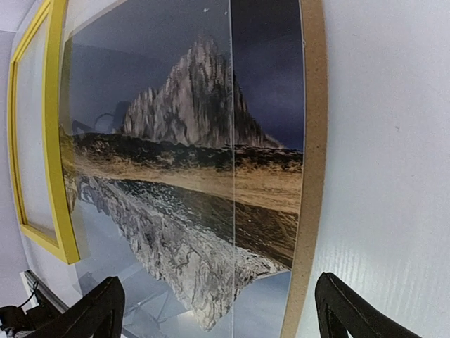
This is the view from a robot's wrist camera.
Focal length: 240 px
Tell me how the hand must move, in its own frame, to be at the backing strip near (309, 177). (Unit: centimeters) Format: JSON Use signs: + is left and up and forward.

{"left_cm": -5.1, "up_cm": 2.7, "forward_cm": 5.2}

